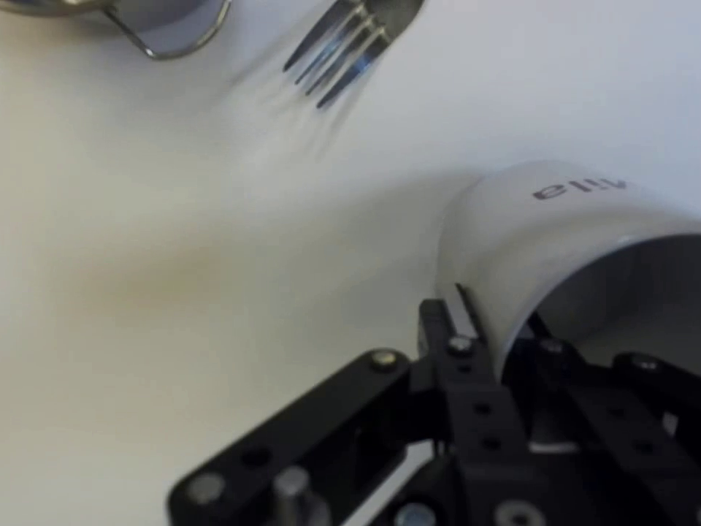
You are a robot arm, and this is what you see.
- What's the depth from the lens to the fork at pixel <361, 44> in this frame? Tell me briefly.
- Its depth is about 0.216 m.
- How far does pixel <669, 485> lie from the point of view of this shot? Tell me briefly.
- About 0.076 m from the camera.
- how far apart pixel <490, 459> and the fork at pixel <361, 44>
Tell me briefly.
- They're about 0.179 m apart.
